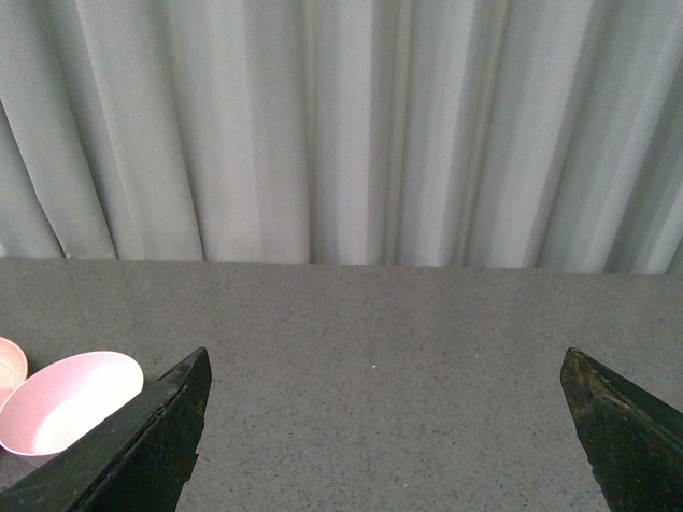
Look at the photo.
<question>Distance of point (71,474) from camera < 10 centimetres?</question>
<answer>yes</answer>
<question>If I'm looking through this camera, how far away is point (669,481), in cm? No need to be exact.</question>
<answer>It's roughly 7 centimetres from the lens.</answer>
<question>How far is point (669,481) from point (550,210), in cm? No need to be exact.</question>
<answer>About 68 centimetres.</answer>
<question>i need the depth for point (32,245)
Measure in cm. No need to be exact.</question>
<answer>Its depth is about 70 centimetres.</answer>
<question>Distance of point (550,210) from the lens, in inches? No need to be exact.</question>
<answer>The camera is 27 inches from point (550,210).</answer>
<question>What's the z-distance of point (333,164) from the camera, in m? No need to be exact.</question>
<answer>The depth is 0.64 metres.</answer>
